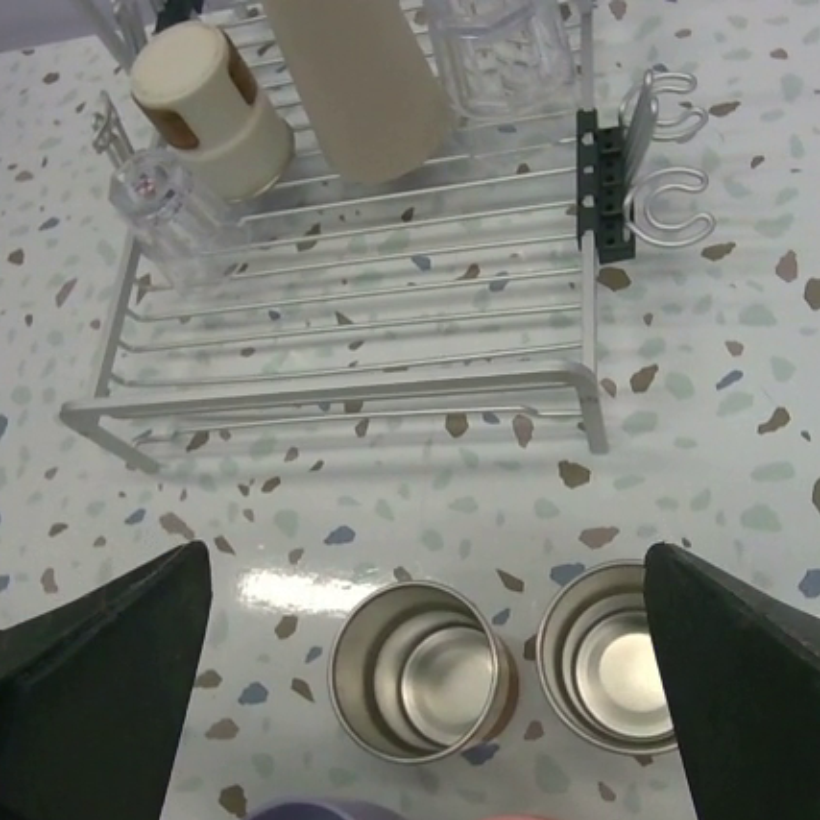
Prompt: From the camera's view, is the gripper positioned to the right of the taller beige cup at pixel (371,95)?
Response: Yes.

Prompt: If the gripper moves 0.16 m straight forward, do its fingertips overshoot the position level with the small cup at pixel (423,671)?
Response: Yes.

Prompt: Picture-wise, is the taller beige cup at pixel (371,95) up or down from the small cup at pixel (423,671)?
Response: up

